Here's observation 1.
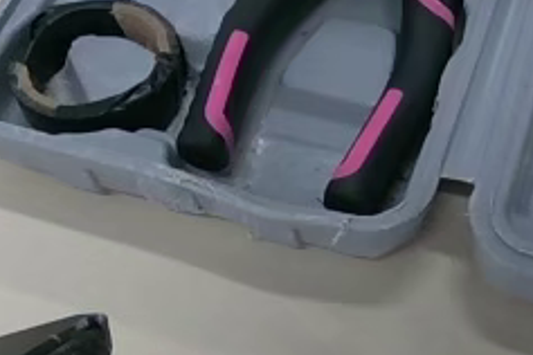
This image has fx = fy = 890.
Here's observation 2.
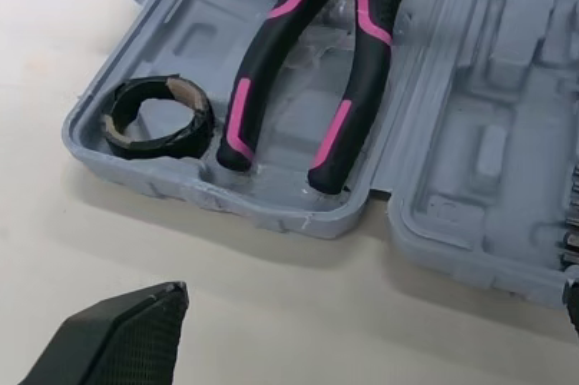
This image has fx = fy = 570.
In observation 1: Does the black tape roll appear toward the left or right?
left
